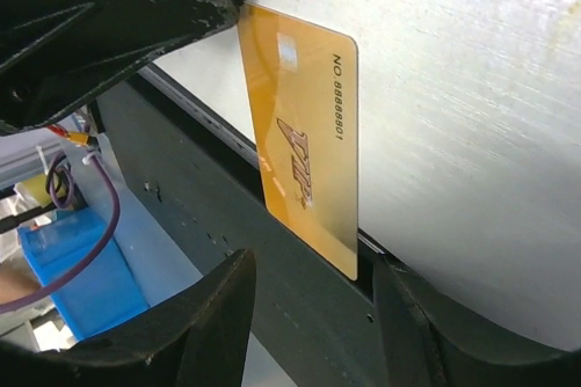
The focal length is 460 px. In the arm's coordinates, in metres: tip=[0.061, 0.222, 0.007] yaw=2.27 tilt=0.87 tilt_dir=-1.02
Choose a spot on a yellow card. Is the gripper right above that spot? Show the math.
Yellow card: pixel (298, 63)
Where the gripper would land: (341, 240)
Offset right in the image ≈ -0.020 m
Offset up in the image ≈ 0.057 m
Image right, in the arm's axes = (cos(yaw), sin(yaw)) = (cos(2.27), sin(2.27)) = (-0.644, 0.765)
Image up, in the arm's axes = (-sin(yaw), cos(yaw)) = (-0.765, -0.644)
Move = offset right × image right + offset up × image up = -0.020 × (-0.644, 0.765) + 0.057 × (-0.765, -0.644) = (-0.031, -0.052) m
Goal = tip + move = (0.061, 0.222) + (-0.031, -0.052) = (0.030, 0.170) m
Distance to move = √((-0.031)² + (-0.052)²) = 0.061 m
Lined up (within 0.02 m)? 0.061 ≥ 0.02, so no
